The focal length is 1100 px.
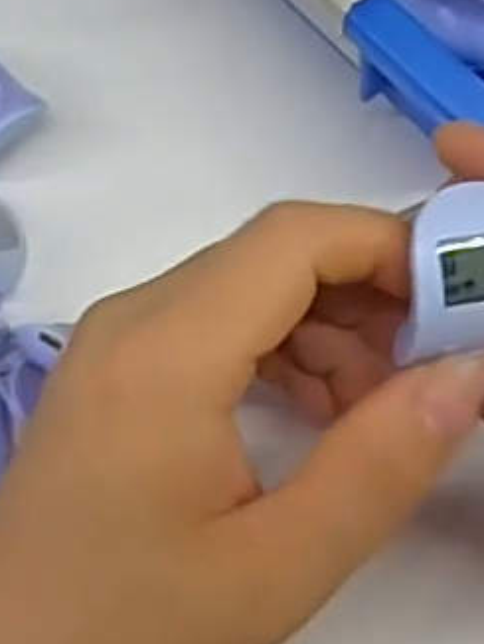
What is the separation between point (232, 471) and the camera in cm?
21.3

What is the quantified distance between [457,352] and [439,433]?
0.017 metres

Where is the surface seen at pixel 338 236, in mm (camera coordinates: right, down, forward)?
(19, -17, 211)

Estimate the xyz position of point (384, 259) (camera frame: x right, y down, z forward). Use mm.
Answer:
(28, -12, 216)

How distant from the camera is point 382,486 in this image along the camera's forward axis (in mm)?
210

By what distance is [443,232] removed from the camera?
20.8 centimetres

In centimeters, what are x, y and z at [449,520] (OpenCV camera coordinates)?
(5.5, 5.2, 29.4)

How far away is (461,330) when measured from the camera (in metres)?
0.216

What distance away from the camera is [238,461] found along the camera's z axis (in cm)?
21.4

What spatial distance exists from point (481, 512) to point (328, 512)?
9.8cm

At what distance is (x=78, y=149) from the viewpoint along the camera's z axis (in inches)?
12.82

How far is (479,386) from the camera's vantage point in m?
0.216

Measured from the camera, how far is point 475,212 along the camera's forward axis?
0.211 metres

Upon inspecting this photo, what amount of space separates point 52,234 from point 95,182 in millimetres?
20

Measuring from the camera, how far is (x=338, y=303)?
0.248 metres
